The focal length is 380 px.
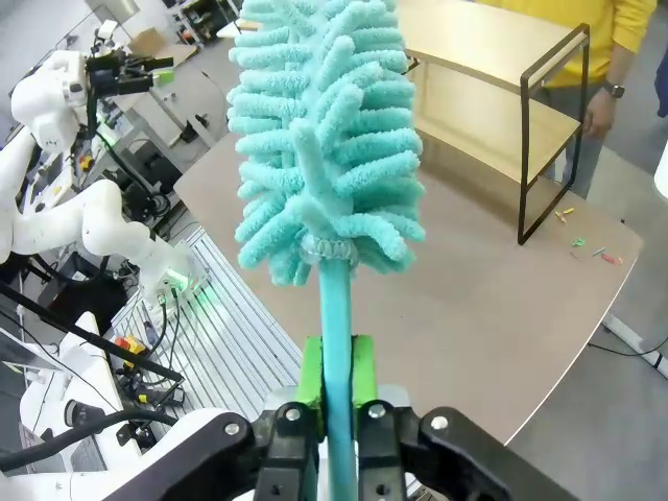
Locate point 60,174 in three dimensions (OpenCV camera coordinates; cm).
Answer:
(-190.2, -57.4, 208.5)

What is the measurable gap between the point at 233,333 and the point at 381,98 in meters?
0.937

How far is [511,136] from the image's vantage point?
0.580 meters

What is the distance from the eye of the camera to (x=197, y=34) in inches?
171.36

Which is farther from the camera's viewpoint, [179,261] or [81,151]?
[81,151]

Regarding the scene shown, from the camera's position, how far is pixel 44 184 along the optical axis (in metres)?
2.166

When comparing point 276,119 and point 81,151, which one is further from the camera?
point 81,151

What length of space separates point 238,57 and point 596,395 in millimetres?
1574

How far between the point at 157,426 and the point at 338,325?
3.353 feet

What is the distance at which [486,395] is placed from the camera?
1.793 ft

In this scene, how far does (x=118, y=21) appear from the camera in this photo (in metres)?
4.418

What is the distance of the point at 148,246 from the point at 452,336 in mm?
842

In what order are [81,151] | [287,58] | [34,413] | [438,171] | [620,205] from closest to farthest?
[287,58]
[438,171]
[34,413]
[620,205]
[81,151]

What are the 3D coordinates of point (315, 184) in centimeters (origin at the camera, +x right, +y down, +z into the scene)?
(-0.5, -2.1, 10.7)

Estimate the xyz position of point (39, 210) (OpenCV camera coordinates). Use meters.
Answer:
(-1.949, -0.312, 1.937)

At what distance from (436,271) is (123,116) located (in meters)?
2.491

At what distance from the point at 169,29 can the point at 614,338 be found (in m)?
6.735

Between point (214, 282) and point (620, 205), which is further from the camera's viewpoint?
point (620, 205)

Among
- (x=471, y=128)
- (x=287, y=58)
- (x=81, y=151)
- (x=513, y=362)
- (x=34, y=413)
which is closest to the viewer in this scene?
(x=287, y=58)

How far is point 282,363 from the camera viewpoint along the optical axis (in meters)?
0.868

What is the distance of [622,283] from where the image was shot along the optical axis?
20.89 inches

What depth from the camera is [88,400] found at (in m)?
0.908

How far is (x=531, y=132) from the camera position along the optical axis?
0.570 meters
